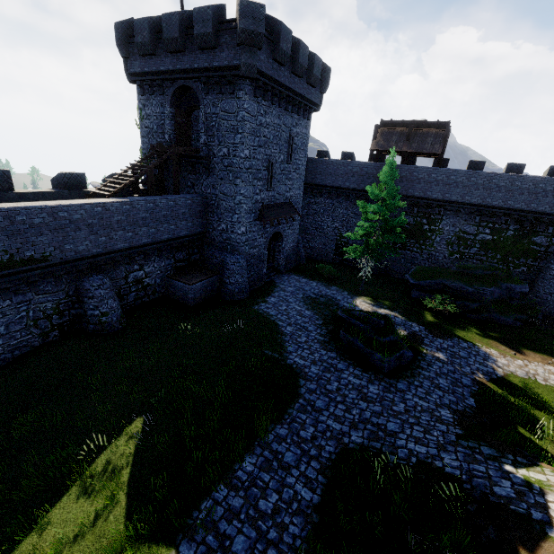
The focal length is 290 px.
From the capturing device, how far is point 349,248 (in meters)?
22.4

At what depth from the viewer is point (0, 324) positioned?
491 inches

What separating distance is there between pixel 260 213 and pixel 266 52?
31.2 feet

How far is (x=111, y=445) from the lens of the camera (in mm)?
9582

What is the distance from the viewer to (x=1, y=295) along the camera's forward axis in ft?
40.0

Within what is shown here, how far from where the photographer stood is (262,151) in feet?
65.3

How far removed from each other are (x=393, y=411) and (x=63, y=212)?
54.2 ft

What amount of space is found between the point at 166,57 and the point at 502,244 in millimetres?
29151

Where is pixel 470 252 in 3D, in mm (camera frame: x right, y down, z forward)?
(17417, -2156, 25631)

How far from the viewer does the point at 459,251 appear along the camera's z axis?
1026 inches

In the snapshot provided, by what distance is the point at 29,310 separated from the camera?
13.3 m

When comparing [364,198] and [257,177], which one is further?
[364,198]

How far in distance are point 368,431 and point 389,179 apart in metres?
16.5

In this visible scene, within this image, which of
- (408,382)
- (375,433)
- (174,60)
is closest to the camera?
(375,433)

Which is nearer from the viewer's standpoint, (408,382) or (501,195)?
(408,382)

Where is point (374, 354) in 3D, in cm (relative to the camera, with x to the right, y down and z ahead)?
(485, 383, 1413)

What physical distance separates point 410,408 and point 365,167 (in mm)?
22752

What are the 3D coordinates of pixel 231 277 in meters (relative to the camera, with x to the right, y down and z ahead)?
(-3.24, 0.08, 20.41)

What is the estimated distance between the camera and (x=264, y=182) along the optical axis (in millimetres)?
21062

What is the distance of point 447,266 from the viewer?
26.8 metres

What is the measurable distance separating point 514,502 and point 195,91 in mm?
23872

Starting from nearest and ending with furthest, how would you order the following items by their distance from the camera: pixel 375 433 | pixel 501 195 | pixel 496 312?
1. pixel 375 433
2. pixel 496 312
3. pixel 501 195

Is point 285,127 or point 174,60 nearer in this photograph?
point 174,60
